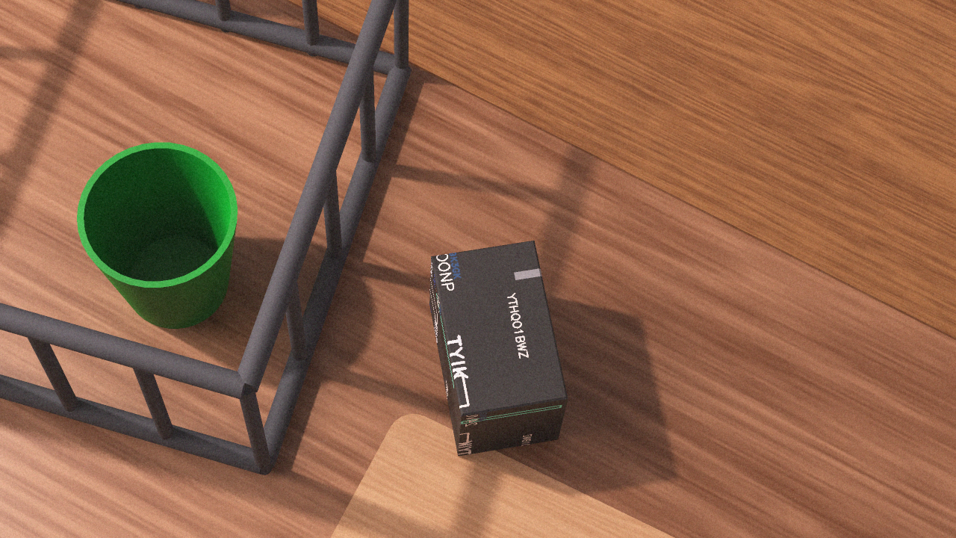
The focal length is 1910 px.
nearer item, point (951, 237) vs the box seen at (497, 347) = box seen at (497, 347)
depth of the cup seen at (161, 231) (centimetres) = 91.1
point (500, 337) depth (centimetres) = 84.1
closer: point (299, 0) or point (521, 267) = point (521, 267)
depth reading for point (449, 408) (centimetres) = 88.9
